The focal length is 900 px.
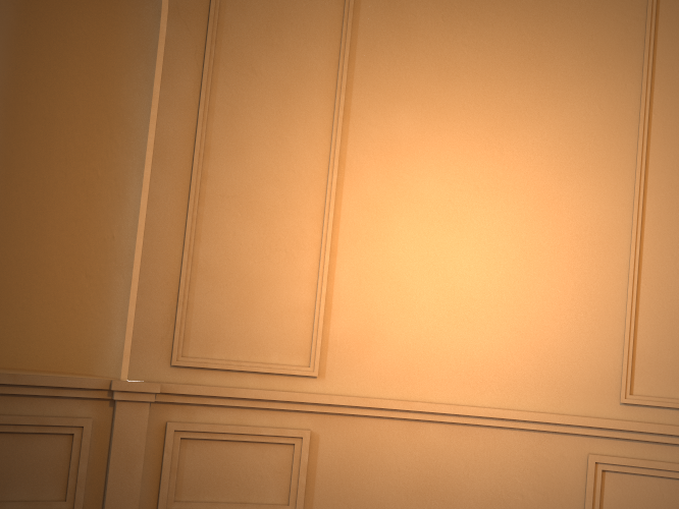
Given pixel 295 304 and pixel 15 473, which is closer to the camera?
pixel 15 473

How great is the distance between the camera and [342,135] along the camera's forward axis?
465 cm

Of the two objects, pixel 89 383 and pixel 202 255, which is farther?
pixel 202 255

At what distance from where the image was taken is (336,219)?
15.1 feet

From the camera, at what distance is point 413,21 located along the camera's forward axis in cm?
473

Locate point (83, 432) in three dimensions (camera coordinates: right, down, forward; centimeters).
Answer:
(-114, 80, 417)

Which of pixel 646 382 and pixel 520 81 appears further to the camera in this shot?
pixel 520 81

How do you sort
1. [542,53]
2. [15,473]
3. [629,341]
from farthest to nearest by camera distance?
[542,53], [629,341], [15,473]

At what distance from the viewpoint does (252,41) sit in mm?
4603

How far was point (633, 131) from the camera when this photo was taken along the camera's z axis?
4.49m

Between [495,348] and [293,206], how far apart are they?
4.09ft

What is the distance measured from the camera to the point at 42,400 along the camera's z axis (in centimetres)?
413

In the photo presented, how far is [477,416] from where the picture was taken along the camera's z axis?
4.46 meters

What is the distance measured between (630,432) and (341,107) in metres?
2.17

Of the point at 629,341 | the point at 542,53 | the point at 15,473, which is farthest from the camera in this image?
the point at 542,53

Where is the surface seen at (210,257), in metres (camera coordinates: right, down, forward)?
(-0.62, 0.01, 4.46)

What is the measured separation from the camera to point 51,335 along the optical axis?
14.9 ft

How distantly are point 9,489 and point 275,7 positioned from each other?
102 inches

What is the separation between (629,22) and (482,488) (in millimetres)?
2496

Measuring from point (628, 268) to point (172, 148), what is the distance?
231cm

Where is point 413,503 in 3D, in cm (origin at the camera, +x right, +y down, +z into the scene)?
(37, 125, 446)

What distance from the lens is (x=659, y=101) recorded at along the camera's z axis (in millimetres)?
4474

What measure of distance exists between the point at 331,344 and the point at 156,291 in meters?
0.88
